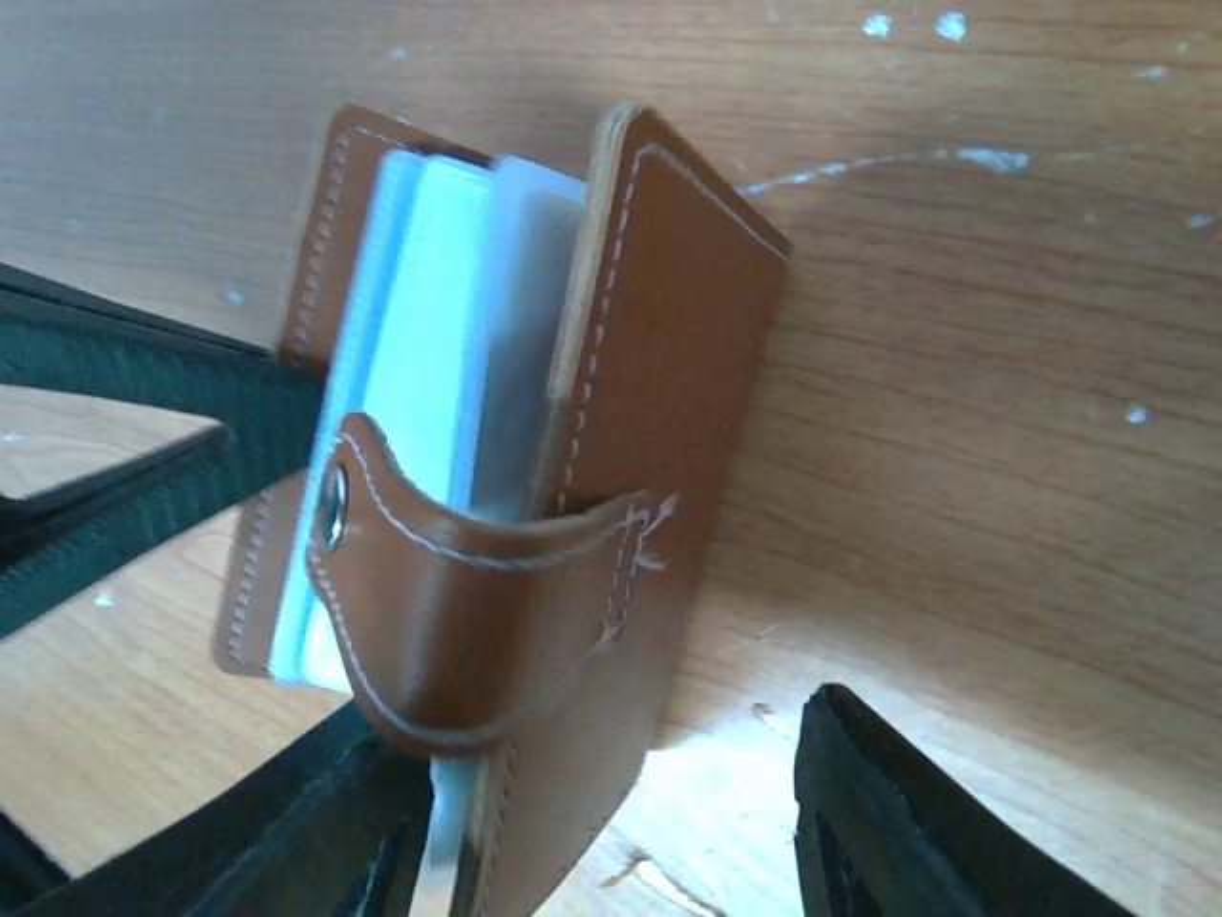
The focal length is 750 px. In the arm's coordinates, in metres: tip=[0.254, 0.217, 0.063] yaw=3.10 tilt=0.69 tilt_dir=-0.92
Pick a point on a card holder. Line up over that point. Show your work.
Card holder: at (510, 644)
Going straight down, the gripper lands at: (755, 632)
Offset right in the picture ≈ 0.002 m
Offset up in the picture ≈ 0.014 m
Picture right, in the arm's axes = (cos(yaw), sin(yaw)) = (cos(3.10), sin(3.10)) = (-0.999, 0.042)
Picture up, in the arm's axes = (-sin(yaw), cos(yaw)) = (-0.042, -0.999)
Move = offset right × picture right + offset up × picture up = 0.002 × (-0.999, 0.042) + 0.014 × (-0.042, -0.999) = (-0.003, -0.014) m
Target = tip + move = (0.254, 0.217) + (-0.003, -0.014) = (0.251, 0.203) m
Length of the move = √((-0.003)² + (-0.014)²) = 0.014 m
Lined up already (within 0.02 m)? 0.014 < 0.02, so yes
